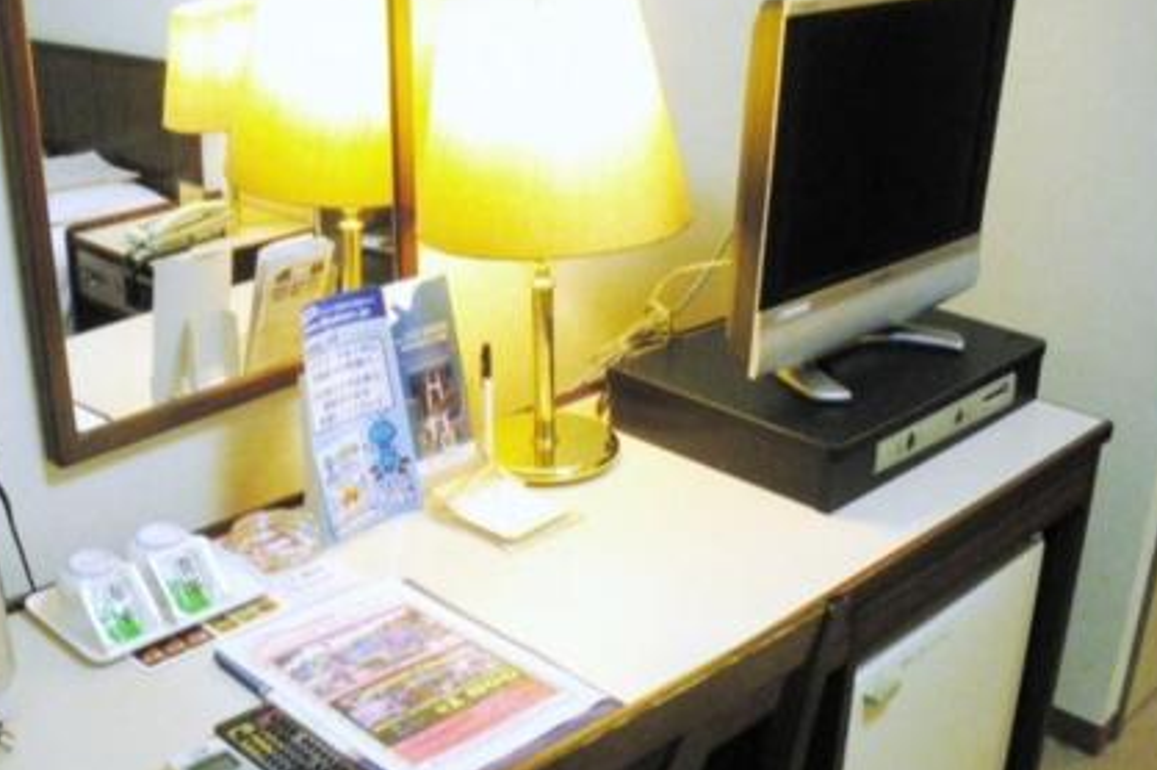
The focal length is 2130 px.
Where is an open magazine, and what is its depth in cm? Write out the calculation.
Pixel: (411, 688)
Edge pixels: (220, 646), (610, 707)
Apparent size = √((610 - 220)² + (707 - 646)²) = 395 px
Actual size ≈ 34.5 cm
Distance = focal length · actual size / apparent size = 2130 · 34.5 / 395 = 186.0 cm
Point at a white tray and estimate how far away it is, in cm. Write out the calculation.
Pixel: (98, 652)
Edge pixels: (42, 624), (261, 596)
Apparent size = √((261 - 42)² + (624 - 596)²) = 221 px
Actual size ≈ 20.2 cm
Distance = focal length · actual size / apparent size = 2130 · 20.2 / 221 = 194.7 cm
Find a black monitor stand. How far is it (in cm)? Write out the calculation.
Pixel: (815, 430)
Edge pixels: (615, 425), (1036, 386)
Apparent size = √((1036 - 615)² + (425 - 386)²) = 423 px
Actual size ≈ 44.7 cm
Distance = focal length · actual size / apparent size = 2130 · 44.7 / 423 = 225.1 cm
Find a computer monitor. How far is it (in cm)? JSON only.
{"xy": [862, 167], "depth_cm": 218.7}
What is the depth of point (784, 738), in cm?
183.4
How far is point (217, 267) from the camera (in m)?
2.106
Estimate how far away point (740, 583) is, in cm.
204.5
